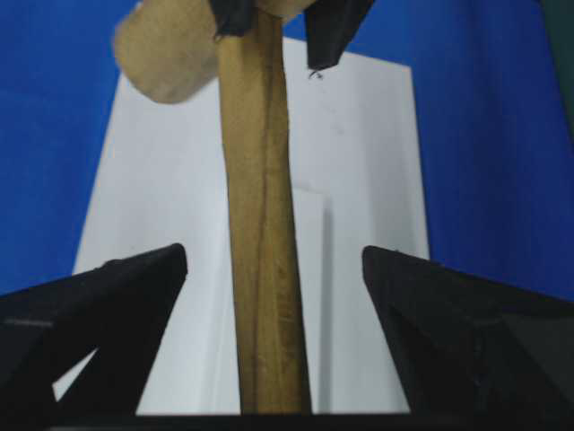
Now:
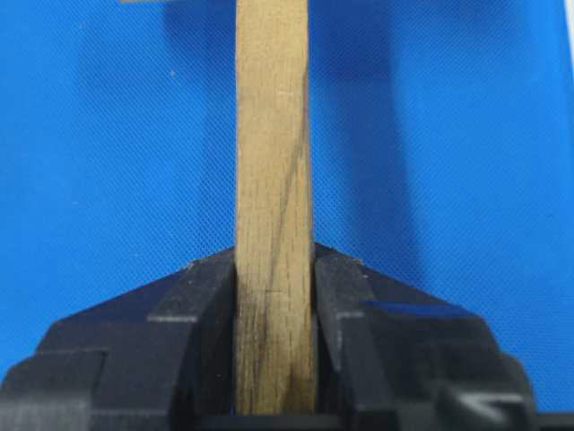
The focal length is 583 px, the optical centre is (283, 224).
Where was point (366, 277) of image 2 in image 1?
on the gripper
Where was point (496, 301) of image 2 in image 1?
out of view
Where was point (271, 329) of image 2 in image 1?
out of view
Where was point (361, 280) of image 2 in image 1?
on the gripper
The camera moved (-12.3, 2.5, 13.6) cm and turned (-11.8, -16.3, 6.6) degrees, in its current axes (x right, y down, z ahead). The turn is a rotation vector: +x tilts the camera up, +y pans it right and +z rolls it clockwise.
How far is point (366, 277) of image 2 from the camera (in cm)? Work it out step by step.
Same point in image 1: it moves with the camera, so can't triangulate
Estimated depth ≈ 11.1 cm
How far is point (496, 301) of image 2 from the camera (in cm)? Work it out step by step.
Same point in image 1: out of view, so can't triangulate
Estimated depth ≈ 17.8 cm
